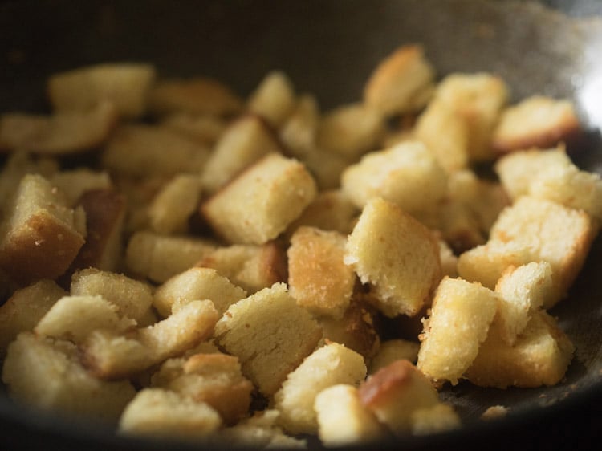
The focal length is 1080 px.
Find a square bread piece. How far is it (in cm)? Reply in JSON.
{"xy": [394, 258], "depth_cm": 24.4}
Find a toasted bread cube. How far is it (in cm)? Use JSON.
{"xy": [148, 342], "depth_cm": 22.2}
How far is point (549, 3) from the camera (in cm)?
30.4
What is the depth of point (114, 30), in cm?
32.2
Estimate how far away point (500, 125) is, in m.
0.306
